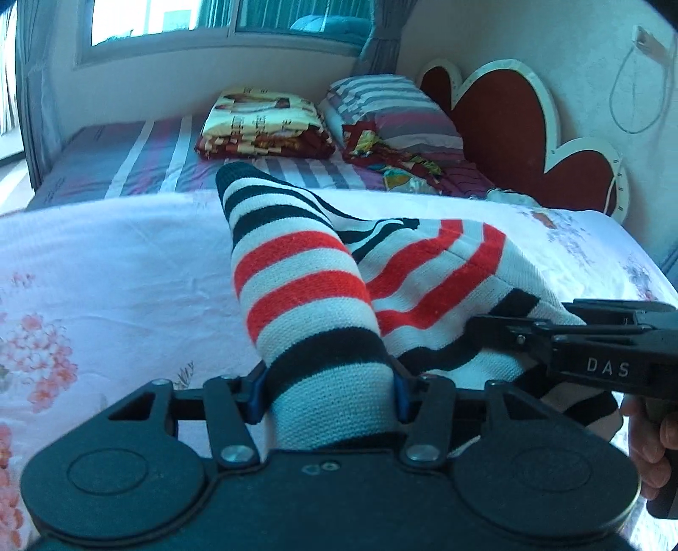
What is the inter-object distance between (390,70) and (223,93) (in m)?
0.918

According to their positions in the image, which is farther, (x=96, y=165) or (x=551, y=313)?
(x=96, y=165)

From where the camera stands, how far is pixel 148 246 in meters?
0.272

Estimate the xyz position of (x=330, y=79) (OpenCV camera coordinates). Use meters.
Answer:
(-0.002, -1.125, 1.429)

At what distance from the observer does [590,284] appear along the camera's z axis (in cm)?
39.3

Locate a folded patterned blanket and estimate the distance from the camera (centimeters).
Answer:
(263, 123), 96.9 centimeters

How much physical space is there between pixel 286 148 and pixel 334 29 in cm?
115.6

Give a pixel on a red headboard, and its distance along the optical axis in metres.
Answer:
[509, 119], 1.075 metres

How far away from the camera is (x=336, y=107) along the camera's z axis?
4.271 ft

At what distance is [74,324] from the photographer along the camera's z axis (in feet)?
0.643

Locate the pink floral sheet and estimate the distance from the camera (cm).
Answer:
[106,263], 24.4 cm

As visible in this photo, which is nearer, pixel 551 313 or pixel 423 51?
pixel 551 313

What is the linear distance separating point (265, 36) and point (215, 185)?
3.324 feet

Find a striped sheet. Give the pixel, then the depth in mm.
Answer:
(148, 157), 954 mm

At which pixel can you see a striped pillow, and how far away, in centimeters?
(394,110), 110.2 centimeters

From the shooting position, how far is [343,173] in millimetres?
1042

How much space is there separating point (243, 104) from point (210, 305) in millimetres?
1208

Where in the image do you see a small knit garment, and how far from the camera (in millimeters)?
[297, 276], 148 millimeters

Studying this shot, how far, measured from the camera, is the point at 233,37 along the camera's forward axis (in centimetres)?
113.4

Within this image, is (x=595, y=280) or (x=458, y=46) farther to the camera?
(x=458, y=46)

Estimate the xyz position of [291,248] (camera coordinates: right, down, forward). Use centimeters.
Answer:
(-2.0, -2.1, 16.0)

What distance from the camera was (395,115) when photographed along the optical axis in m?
1.099

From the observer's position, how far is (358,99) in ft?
3.948
